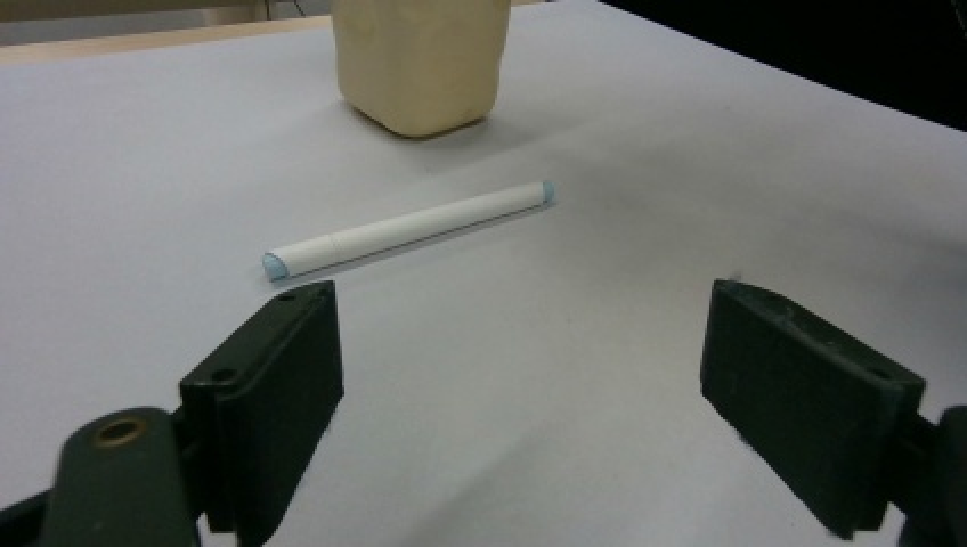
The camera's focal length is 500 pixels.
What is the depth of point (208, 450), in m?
0.065
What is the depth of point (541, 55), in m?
0.446
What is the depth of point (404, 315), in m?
0.196
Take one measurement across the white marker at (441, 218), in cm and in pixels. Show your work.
True size: about 14.4 cm
Edge pixels: (266, 267), (552, 188)
Size in the image = sqrt((552 - 266)^2 + (267 - 188)^2) = 297 px
